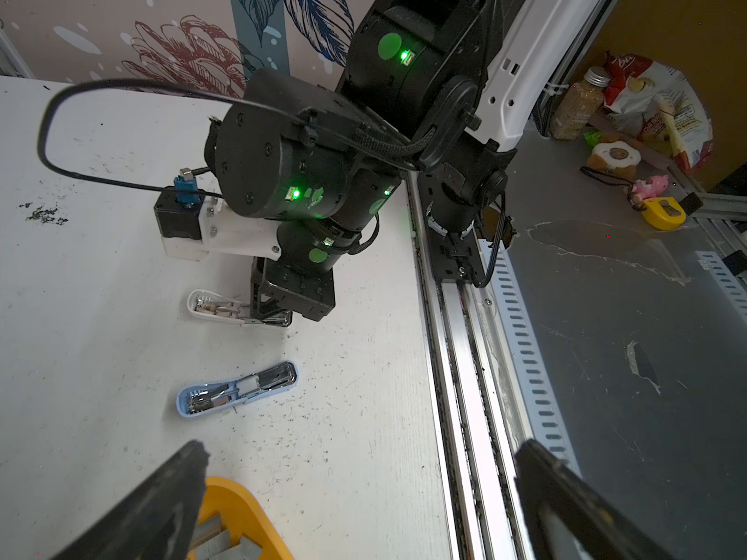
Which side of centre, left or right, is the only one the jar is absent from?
left
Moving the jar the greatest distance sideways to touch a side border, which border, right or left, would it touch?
left
